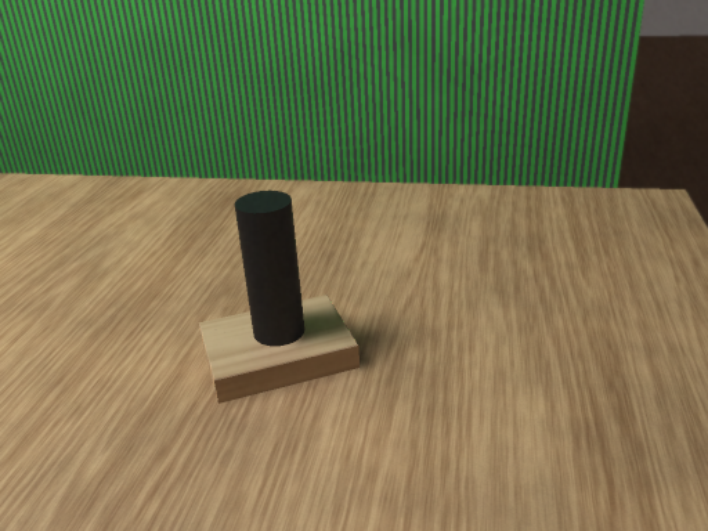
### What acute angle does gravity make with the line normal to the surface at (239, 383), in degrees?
90

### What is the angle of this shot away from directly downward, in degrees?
61

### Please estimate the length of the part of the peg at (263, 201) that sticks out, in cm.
6.5

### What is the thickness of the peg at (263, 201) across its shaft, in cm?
2.4

